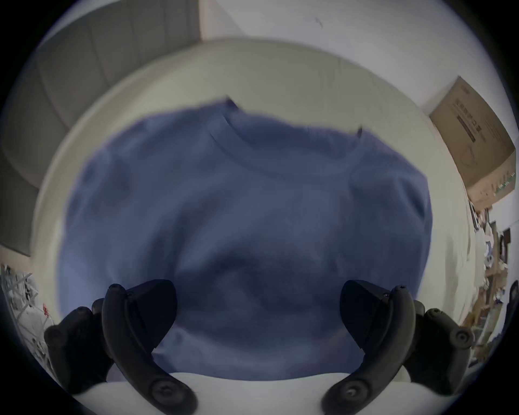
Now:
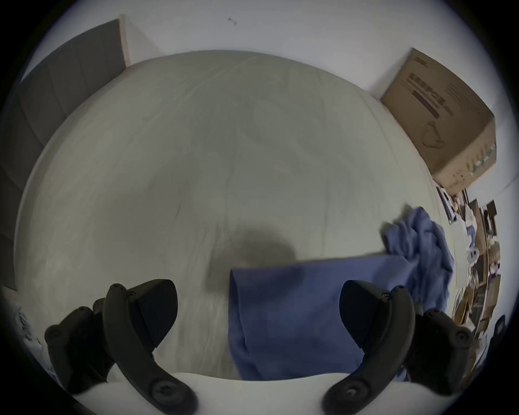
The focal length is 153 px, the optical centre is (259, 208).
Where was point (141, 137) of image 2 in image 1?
[325, 98]
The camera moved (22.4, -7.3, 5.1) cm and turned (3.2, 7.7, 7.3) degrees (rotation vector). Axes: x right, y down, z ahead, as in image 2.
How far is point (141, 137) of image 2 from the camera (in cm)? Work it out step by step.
In image 1: (325, 98)
Lens distortion: too large to triangulate
Estimated depth ~ 16.1 cm
